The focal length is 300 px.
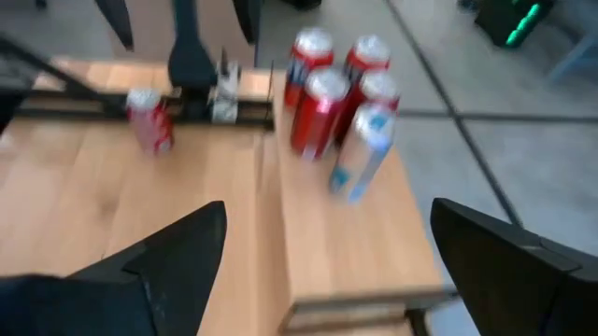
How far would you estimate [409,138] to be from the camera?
1.894 m

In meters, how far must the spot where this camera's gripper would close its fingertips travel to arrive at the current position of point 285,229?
0.290

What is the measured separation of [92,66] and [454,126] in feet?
6.682

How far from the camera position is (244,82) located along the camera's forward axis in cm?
75.8

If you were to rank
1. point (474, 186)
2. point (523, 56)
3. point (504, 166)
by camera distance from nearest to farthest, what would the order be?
point (474, 186)
point (504, 166)
point (523, 56)

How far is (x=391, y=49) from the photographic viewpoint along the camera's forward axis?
2.519 metres

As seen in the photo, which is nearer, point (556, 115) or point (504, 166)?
point (504, 166)

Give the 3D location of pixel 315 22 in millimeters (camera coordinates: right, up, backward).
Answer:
(146, 1216, -2541)

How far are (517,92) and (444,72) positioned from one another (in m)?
0.605

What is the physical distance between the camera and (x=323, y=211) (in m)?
0.414

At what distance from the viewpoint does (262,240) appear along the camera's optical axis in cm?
52.9

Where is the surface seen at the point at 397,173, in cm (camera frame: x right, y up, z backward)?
(15.6, -0.8, -47.5)

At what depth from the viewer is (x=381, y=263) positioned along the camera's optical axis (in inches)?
15.09

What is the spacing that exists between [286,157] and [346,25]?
2.497 m

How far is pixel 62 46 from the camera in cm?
183.8

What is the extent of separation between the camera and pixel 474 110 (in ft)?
7.179

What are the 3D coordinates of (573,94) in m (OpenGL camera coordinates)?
(2.316, 0.614, -2.533)

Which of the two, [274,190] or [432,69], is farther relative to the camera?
[432,69]

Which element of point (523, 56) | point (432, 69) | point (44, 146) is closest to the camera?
point (44, 146)

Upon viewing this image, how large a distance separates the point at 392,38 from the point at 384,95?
2552 millimetres

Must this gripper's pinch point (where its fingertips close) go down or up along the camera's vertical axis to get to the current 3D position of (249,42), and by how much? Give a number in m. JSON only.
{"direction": "up", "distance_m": 0.105}

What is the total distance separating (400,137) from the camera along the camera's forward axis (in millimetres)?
1886

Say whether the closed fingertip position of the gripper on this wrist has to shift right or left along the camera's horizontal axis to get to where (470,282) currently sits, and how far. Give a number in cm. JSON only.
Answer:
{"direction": "right", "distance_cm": 3.8}

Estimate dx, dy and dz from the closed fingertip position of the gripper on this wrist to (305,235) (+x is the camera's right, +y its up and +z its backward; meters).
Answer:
(-0.001, -0.069, -0.280)

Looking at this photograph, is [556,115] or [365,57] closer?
[365,57]

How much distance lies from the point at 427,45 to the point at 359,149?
2.760 metres

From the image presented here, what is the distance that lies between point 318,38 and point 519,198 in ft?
6.025
